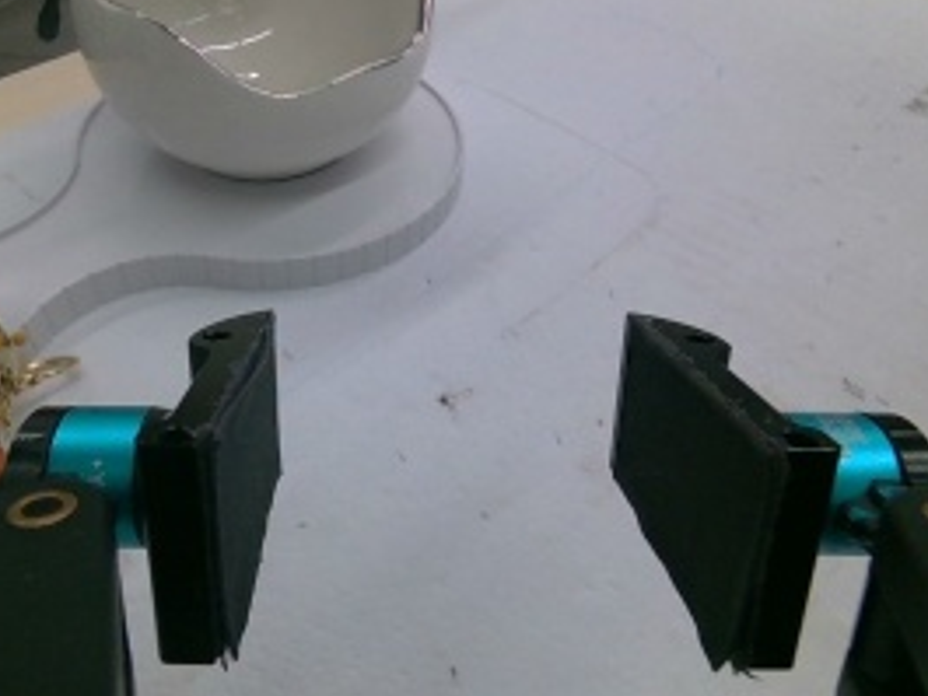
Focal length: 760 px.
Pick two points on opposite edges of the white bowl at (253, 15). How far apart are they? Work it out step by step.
Actual size ≈ 12.2 cm
Opposite edges: (82, 47), (425, 47)
Size in the image = 425 - 82 = 343 px
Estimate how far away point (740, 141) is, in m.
0.372
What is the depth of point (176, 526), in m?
0.075
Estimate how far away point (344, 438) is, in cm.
24.5
